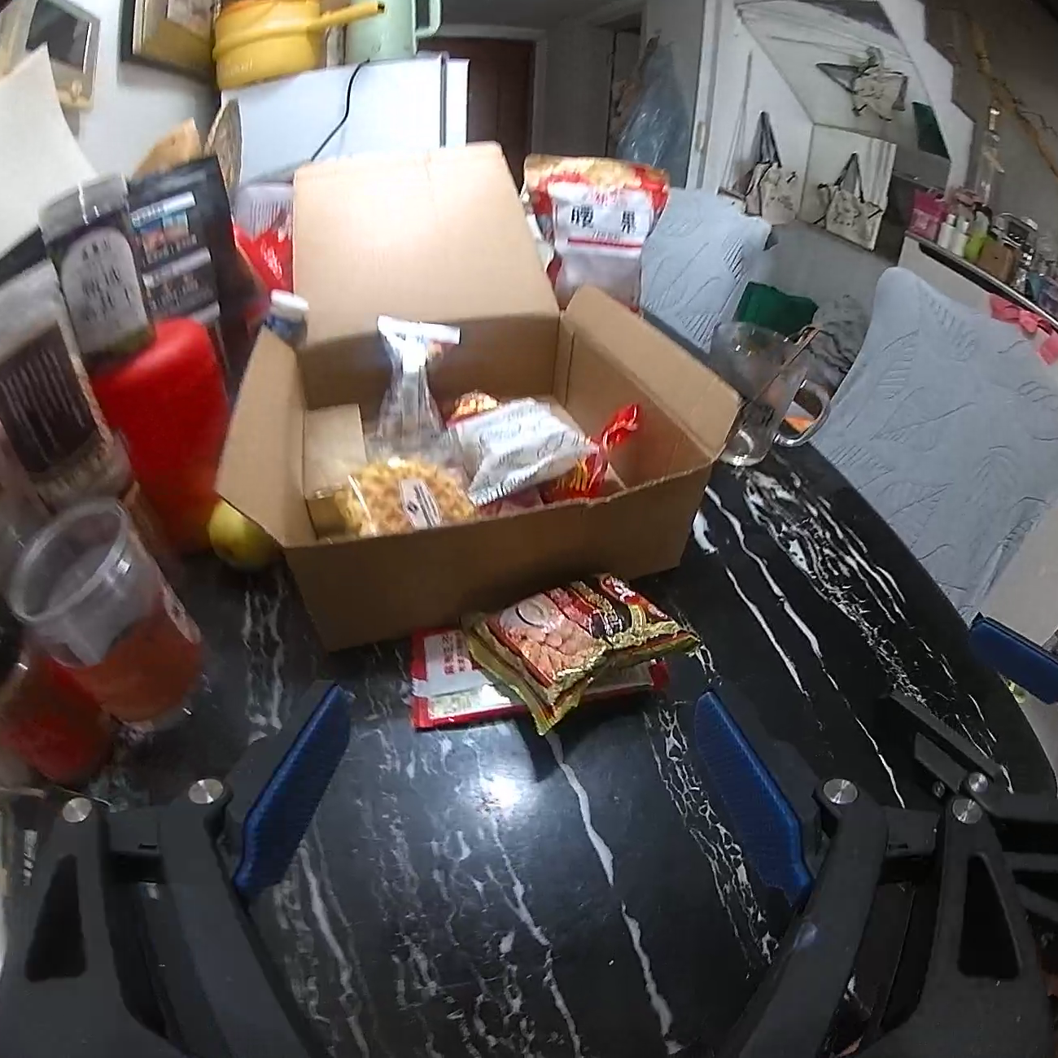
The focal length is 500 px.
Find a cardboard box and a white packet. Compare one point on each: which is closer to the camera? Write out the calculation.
Cardboard box: pixel (413, 237), depth ≈ 39.1 cm
White packet: pixel (518, 446), depth ≈ 30.6 cm
Depths: 30.6 < 39.1
Closer: white packet
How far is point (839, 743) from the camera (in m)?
0.23
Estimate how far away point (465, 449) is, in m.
0.34
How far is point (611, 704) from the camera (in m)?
0.26
